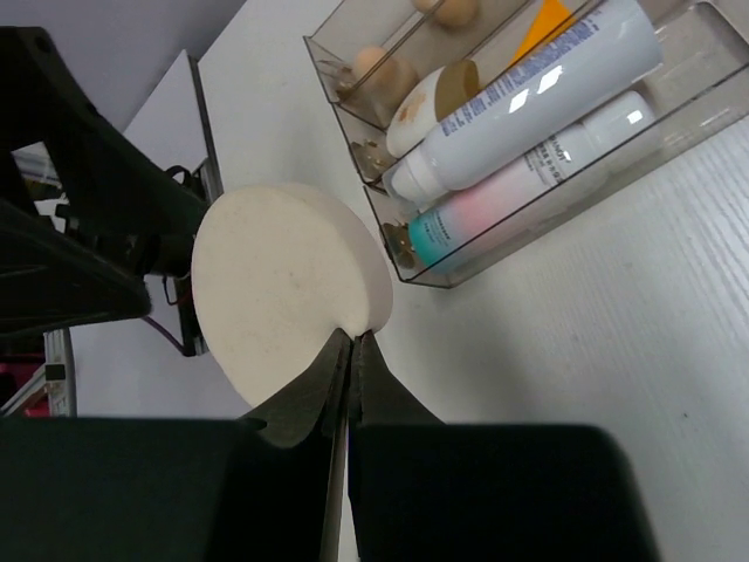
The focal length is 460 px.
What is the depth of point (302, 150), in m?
0.472
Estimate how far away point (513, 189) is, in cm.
27.8
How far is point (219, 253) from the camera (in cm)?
16.3
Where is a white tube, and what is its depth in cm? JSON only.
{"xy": [610, 49], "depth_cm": 22.7}
